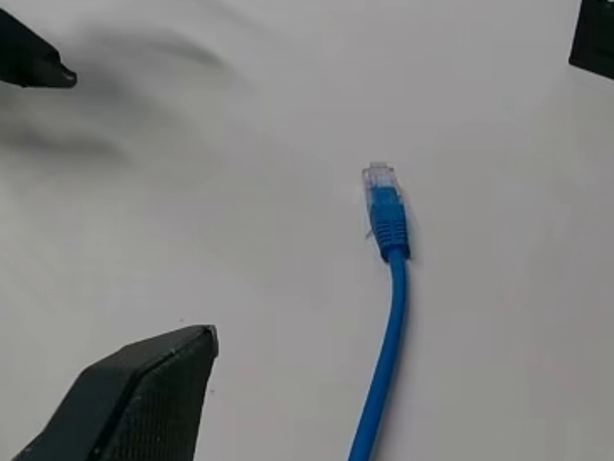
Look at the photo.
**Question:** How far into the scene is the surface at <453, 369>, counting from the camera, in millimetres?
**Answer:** 179 millimetres

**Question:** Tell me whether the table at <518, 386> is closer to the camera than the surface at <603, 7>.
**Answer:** yes

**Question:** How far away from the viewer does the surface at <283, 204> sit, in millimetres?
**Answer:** 235 millimetres

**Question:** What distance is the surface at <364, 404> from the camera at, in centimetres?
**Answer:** 17.1 centimetres

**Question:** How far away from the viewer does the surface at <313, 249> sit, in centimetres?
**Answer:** 21.7 centimetres

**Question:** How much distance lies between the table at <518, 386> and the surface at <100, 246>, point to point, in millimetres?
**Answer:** 145 millimetres

